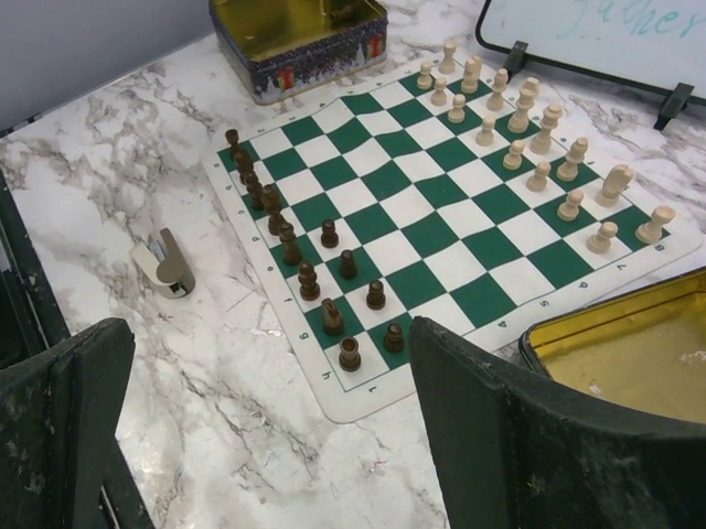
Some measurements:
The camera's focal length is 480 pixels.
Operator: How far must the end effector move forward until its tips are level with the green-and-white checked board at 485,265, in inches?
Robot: Approx. 6.8 in.
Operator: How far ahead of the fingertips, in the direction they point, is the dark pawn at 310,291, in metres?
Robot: About 0.157 m along the axis.
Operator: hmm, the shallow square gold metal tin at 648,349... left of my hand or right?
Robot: Right, I think.
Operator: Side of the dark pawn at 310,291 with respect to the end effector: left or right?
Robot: Easy: right.
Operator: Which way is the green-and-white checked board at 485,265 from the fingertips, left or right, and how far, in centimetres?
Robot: Probably 17.0 cm to the right.
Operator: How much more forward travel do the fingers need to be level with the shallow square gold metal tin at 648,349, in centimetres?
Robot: It's 8.8 cm.
